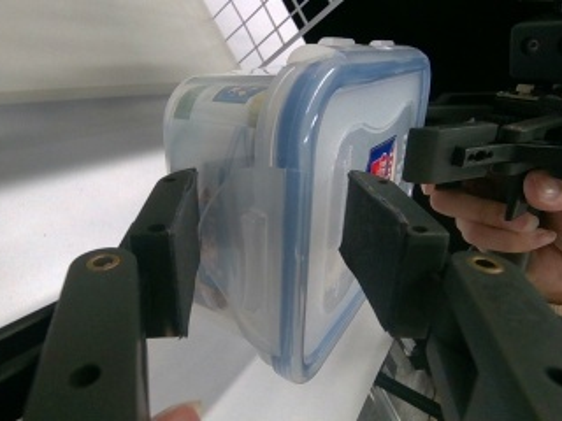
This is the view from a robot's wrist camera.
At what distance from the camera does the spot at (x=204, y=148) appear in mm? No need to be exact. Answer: Around 114mm
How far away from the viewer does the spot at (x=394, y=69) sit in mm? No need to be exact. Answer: Around 137mm
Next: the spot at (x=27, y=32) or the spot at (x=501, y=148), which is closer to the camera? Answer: The spot at (x=501, y=148)
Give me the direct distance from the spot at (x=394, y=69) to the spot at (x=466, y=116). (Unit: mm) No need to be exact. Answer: Around 100mm
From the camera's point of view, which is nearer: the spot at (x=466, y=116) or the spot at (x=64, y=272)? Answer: The spot at (x=64, y=272)
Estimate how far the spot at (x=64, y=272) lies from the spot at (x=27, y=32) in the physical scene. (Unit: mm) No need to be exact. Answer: Around 142mm
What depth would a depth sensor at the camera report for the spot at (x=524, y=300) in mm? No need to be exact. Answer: Around 64mm
